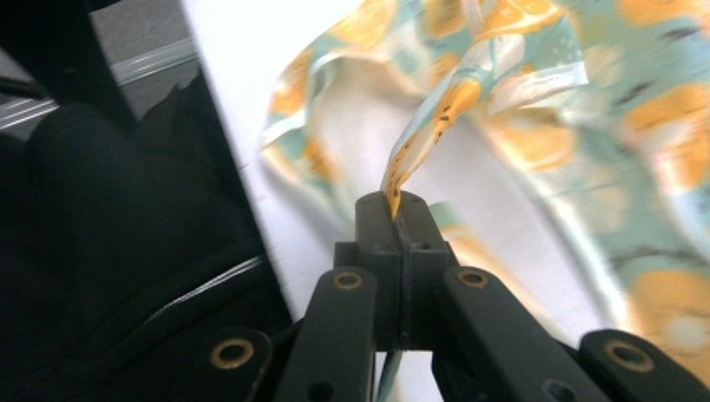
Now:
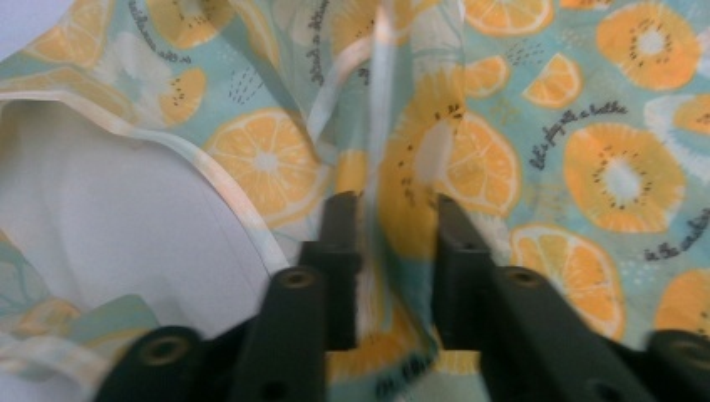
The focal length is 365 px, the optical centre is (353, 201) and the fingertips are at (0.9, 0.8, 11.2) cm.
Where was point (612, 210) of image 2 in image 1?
out of view
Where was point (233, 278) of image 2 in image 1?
[506, 206]
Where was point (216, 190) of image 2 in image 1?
[483, 141]
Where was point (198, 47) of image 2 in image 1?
[450, 38]
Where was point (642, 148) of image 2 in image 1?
out of view
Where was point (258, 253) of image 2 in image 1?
[523, 190]
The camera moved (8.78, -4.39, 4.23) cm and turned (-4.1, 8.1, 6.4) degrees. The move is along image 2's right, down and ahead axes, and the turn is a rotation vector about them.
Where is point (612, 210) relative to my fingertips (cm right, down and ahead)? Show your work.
Match in image 1: out of view, so can't triangulate
Depth ≈ 13.8 cm
Right of the camera = (x - centre x) · depth / focal length = (612 - 353) · 13.8 / 365 = 9.8 cm
Down from the camera = (y - centre y) · depth / focal length = (210 - 201) · 13.8 / 365 = 0.3 cm
Offset = (right, down, depth) - fingertips = (9.8, 0.3, 13.8) - (0.9, 0.8, 11.2) = (8.9, -0.5, 2.6) cm
Is that point where the fingertips would close? no
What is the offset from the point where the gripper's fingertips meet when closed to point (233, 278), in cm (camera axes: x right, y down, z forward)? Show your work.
Match in image 1: (506, 206)
Lens distortion: small
Corrected for the turn = (506, 206) rotated by (4.1, -8.1, -6.4) degrees = (447, 167)
Shift in x = 447 - 233 = 214 px
Pixels from centre = 447 - 353 = 94 px
Depth = (focal length · move right - pixels from centre · move ahead) / shift = (365 · 8.78 - 94 · 4.23) / 214 = (3204.7 - 397.62) / 214 = 2807.08 / 214 = 13.1 cm
Right of the camera = (x - centre x) · depth / focal length = (233 - 353) · 13.1 / 365 = -4.3 cm
Down from the camera = (y - centre y) · depth / focal length = (278 - 201) · 13.1 / 365 = 2.8 cm
Offset = (right, down, depth) - fingertips = (-4.3, 2.8, 13.1) - (0.9, 0.8, 11.2) = (-5.2, 2.0, 1.9) cm
Is that point where the fingertips would close? no
